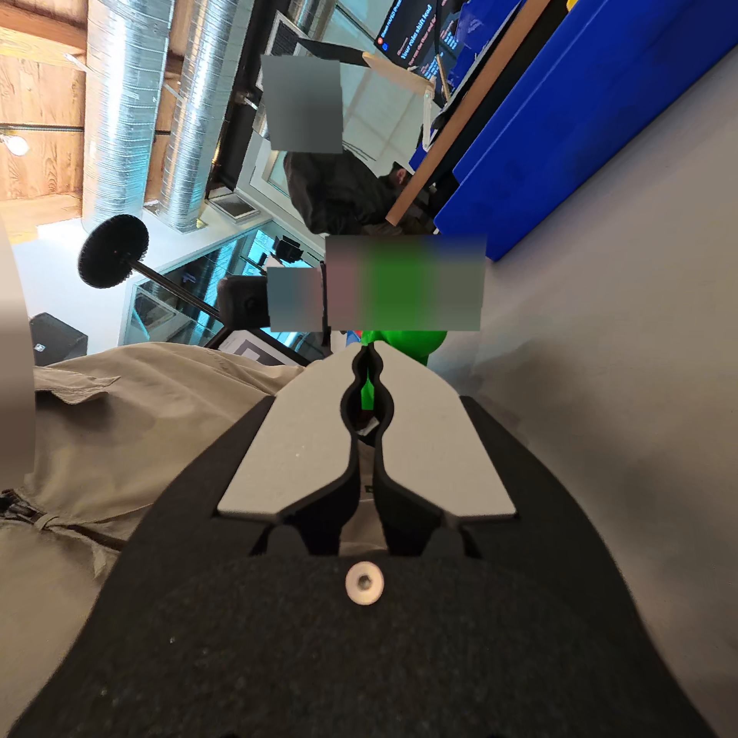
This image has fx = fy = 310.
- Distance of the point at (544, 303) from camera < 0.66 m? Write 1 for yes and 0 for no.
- 1
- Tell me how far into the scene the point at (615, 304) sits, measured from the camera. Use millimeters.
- 201 mm.
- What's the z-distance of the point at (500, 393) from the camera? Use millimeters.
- Roughly 253 mm from the viewpoint.
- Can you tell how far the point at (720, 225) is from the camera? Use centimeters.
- Depth: 17.0 cm.
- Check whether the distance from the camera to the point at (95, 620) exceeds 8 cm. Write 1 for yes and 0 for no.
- 0
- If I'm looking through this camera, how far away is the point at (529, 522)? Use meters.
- 0.062 m or so.
